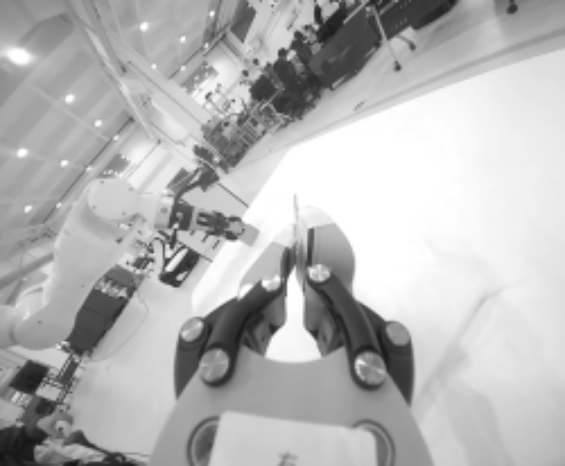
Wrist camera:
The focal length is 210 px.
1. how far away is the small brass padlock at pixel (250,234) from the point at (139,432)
Approximately 2.30 meters
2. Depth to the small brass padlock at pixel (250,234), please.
Approximately 0.52 meters
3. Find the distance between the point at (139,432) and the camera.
Approximately 1.55 meters
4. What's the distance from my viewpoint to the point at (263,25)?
Approximately 4.99 meters
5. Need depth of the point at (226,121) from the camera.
Approximately 5.34 meters
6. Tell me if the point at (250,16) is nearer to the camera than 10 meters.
Yes
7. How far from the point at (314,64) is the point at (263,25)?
Approximately 2.63 meters
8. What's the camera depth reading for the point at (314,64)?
Approximately 3.75 meters
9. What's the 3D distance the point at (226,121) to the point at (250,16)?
Approximately 2.81 meters
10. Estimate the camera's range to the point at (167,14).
Approximately 3.72 meters
